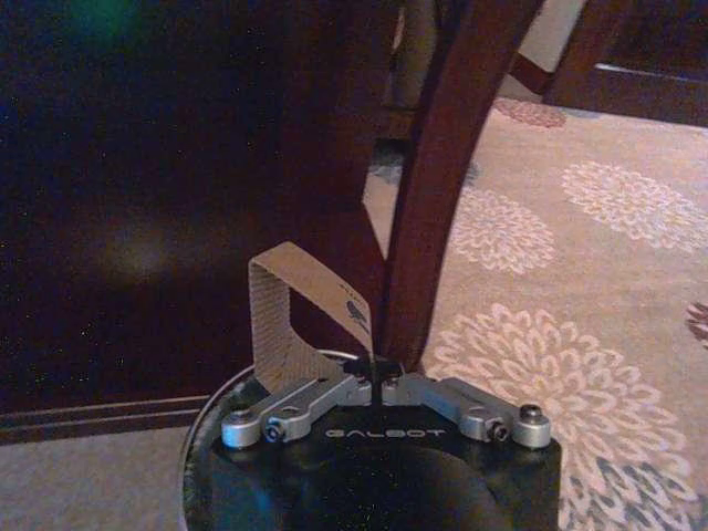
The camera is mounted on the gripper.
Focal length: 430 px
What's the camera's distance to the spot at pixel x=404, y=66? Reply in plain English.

It's about 1.05 metres away.

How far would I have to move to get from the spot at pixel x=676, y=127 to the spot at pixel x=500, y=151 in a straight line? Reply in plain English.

Around 0.98 metres.

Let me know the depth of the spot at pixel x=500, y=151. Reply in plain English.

1.38 metres or so.

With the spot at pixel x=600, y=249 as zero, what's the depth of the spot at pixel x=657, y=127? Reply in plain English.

Roughly 0.68 metres farther from the camera.

